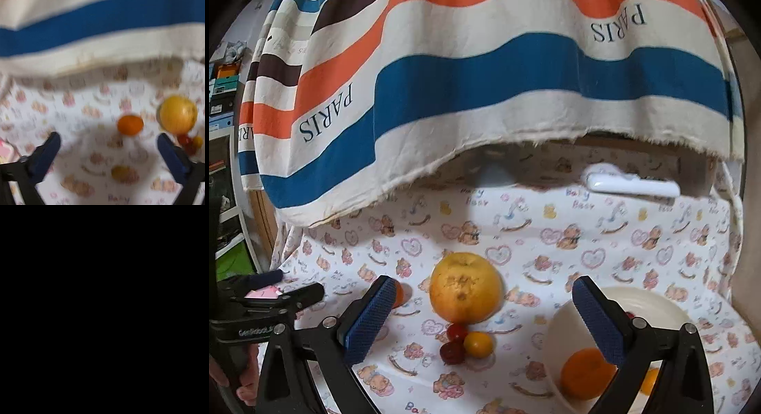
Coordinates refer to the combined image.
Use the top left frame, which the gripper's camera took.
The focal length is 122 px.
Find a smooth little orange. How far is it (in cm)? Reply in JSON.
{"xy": [130, 125], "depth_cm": 21.0}
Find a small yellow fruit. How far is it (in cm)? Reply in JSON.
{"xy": [118, 173], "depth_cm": 14.5}
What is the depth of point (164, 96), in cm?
27.4
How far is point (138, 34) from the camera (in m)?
0.155
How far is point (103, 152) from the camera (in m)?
0.192
